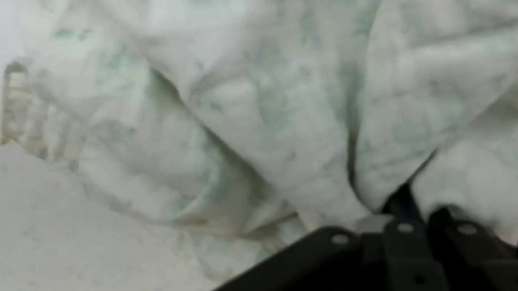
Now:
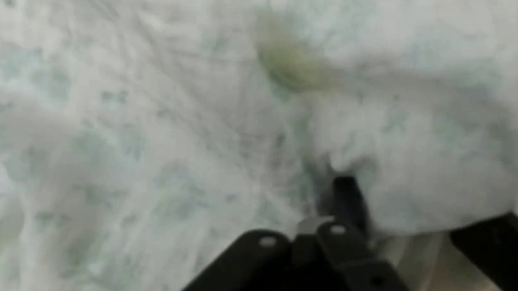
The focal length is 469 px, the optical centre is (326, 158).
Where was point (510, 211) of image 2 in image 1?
on the gripper
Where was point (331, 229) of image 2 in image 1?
on the gripper
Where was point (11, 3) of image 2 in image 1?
out of view
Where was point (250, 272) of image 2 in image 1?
on the gripper
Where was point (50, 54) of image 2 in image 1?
out of view
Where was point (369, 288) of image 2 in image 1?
on the gripper
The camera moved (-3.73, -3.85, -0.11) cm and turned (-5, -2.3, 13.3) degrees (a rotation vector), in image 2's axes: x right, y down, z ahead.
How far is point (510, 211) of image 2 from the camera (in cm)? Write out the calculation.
Same point in image 1: it moves with the camera, so can't triangulate
Depth ≈ 14.1 cm
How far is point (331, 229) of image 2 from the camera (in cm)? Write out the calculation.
Same point in image 1: it moves with the camera, so can't triangulate
Depth ≈ 12.6 cm
